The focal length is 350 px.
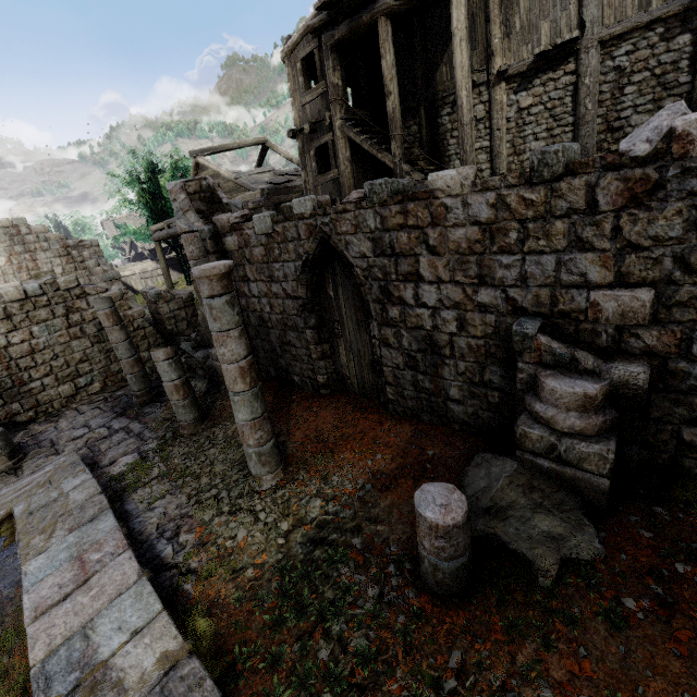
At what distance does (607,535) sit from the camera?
3.94 metres

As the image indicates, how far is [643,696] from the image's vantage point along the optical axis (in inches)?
109

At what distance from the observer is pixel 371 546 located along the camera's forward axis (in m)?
4.53

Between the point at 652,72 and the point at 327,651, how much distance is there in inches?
541

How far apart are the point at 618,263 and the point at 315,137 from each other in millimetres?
12751

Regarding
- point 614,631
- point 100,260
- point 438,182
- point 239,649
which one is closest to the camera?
point 614,631

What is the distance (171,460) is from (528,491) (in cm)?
702

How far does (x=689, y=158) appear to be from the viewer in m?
3.24

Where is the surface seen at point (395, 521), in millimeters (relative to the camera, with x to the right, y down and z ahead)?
(654, 2384, 4812)

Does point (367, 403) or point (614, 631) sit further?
point (367, 403)

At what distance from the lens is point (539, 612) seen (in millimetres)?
3404

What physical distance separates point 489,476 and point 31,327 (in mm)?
13626

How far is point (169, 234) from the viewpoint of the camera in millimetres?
20453

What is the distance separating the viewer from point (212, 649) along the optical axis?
149 inches

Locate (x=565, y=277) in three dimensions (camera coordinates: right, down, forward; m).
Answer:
(2.67, -0.88, 4.28)

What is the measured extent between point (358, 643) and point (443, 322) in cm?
426

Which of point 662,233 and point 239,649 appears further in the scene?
point 239,649

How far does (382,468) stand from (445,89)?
1258cm

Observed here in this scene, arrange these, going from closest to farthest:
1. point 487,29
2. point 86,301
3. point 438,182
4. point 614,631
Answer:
point 614,631
point 438,182
point 487,29
point 86,301

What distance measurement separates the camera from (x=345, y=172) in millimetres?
12875

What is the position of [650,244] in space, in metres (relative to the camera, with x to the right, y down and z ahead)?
(3.16, -1.09, 3.64)

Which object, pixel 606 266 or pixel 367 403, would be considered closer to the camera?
pixel 606 266

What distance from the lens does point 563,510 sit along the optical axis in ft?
13.8
